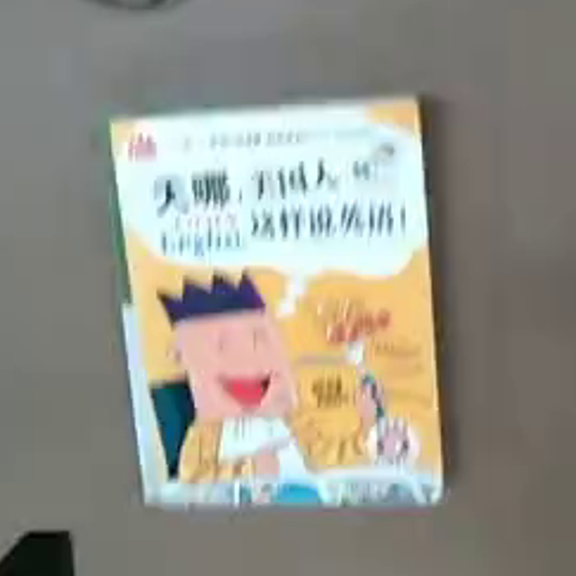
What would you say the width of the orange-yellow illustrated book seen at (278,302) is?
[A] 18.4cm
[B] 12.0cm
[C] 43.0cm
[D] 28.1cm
[A]
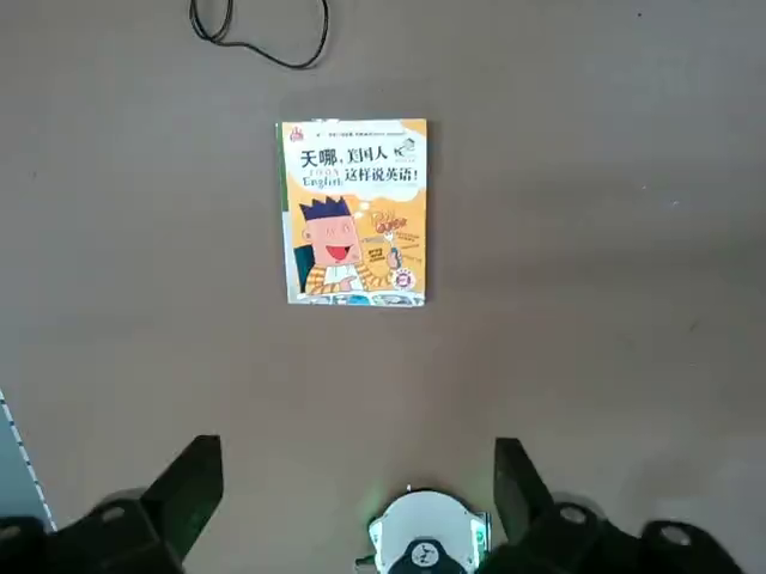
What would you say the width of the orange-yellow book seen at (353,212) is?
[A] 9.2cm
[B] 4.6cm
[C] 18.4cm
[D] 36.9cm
[C]
